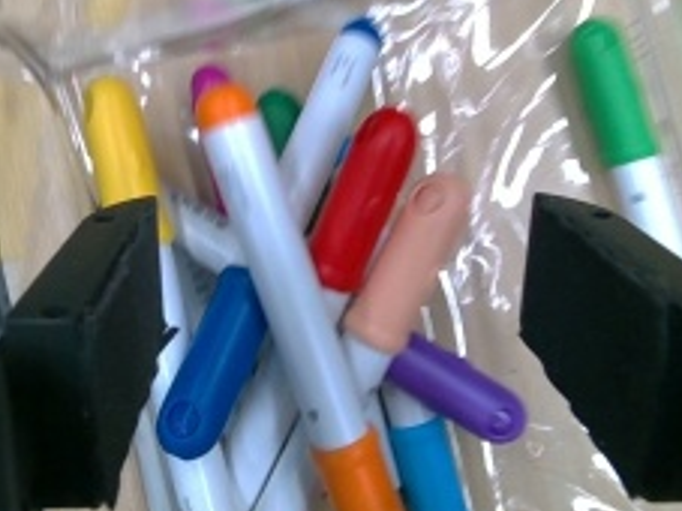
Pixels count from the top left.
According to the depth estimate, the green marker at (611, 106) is 20.1 cm from the camera.
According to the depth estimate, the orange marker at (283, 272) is 15.8 cm from the camera.
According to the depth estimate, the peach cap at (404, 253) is 16.4 cm from the camera.
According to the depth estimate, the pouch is 21.8 cm from the camera.
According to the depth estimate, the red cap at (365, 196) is 16.0 cm from the camera.
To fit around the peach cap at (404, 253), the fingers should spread 1.4 cm.
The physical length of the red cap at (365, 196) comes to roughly 4.6 cm.
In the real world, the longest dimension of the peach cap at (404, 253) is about 4.7 cm.
